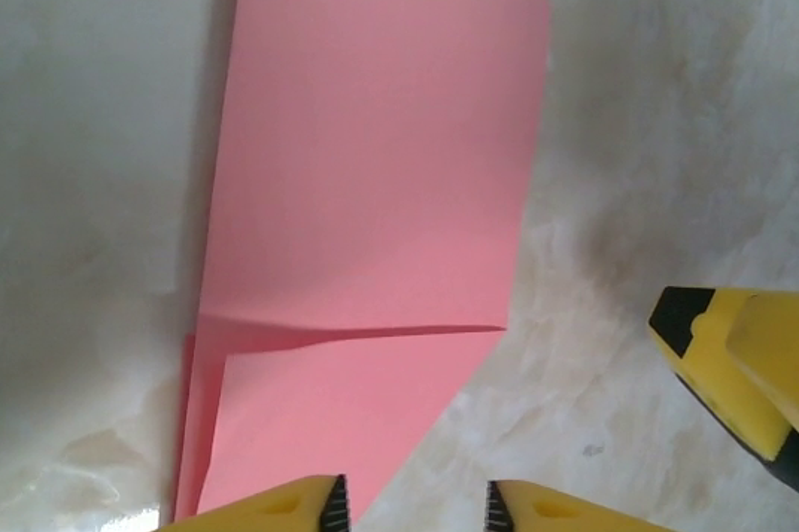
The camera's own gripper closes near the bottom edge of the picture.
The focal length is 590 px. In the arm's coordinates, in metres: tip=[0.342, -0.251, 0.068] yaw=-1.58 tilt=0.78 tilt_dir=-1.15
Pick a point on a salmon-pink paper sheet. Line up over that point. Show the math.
Salmon-pink paper sheet: at (388, 67)
Where the gripper would land: (260, 415)
Gap right in the picture ≈ 0.034 m
Gap up in the picture ≈ 0.080 m
Picture right, in the arm's axes = (cos(yaw), sin(yaw)) = (cos(-1.58), sin(-1.58)) = (-0.009, -1.000)
Picture up, in the arm's axes = (-sin(yaw), cos(yaw)) = (1.000, -0.009)
Move = gap right * picture right + gap up * picture up = 0.034 * (-0.009, -1.000) + 0.080 * (1.000, -0.009) = (0.080, -0.035) m
New position = tip + move = (0.342, -0.251) + (0.080, -0.035) = (0.422, -0.286) m
Length of the move = sqrt(0.080^2 + (-0.035)^2) = 0.087 m
Lined up already (within 0.02 m)? 0.087 >= 0.02, so no
